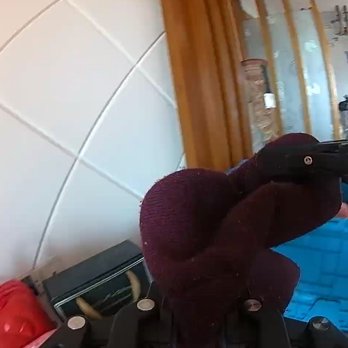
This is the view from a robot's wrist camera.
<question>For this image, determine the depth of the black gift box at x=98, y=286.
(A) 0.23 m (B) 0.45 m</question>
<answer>B</answer>
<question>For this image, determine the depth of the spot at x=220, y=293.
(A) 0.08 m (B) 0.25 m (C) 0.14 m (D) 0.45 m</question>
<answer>A</answer>
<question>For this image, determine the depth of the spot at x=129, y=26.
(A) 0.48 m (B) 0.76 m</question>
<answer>B</answer>
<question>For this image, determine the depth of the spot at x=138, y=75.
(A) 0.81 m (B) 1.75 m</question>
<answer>A</answer>
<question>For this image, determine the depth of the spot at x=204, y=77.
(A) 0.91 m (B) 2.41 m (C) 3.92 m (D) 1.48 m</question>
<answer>A</answer>
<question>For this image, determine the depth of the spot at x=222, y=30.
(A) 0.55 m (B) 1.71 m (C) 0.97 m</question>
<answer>C</answer>
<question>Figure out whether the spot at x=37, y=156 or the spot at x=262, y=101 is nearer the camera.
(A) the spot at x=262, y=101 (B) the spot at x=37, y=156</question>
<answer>B</answer>
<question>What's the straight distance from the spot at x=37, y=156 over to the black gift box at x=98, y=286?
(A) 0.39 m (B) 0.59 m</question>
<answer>A</answer>
